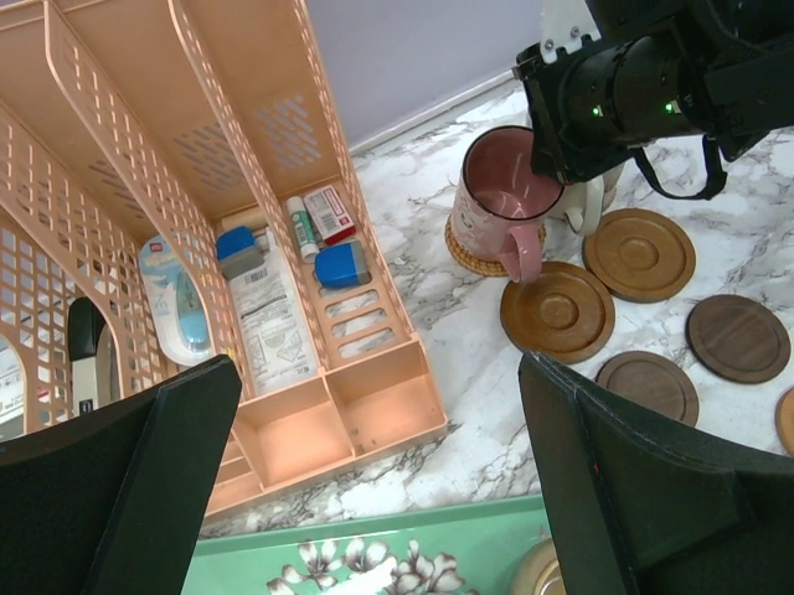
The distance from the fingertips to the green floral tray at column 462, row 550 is twelve inches.
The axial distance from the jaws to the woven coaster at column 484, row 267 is eleven inches.
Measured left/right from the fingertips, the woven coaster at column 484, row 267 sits four inches right.
